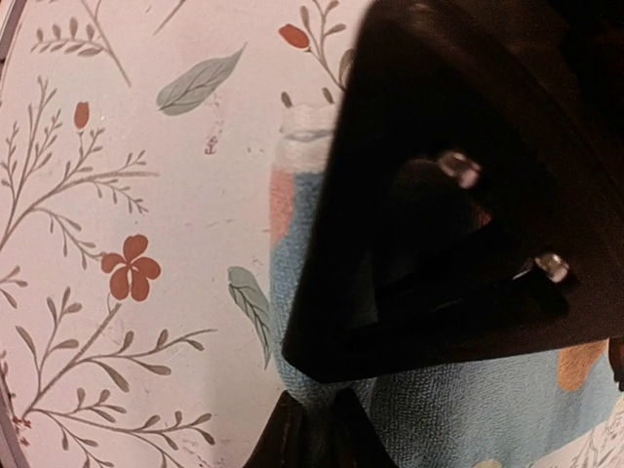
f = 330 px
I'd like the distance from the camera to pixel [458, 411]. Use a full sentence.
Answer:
Pixel [458, 411] has a depth from the camera of 10.0 cm.
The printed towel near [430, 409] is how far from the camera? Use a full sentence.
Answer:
From the viewpoint of this photo, the printed towel near [430, 409] is 9.8 cm away.
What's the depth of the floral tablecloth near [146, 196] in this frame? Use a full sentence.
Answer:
The picture puts the floral tablecloth near [146, 196] at a depth of 8.5 cm.
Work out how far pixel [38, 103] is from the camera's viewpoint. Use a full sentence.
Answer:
The estimated depth of pixel [38, 103] from the camera is 7.4 cm.
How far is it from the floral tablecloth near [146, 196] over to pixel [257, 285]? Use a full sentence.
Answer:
Taking depth into account, the floral tablecloth near [146, 196] and pixel [257, 285] are 4.1 cm apart.
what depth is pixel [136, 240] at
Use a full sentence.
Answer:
The depth of pixel [136, 240] is 8.5 cm.
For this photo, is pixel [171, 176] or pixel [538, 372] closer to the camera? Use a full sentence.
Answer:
Measured from the camera, the closer of pixel [171, 176] and pixel [538, 372] is pixel [171, 176].
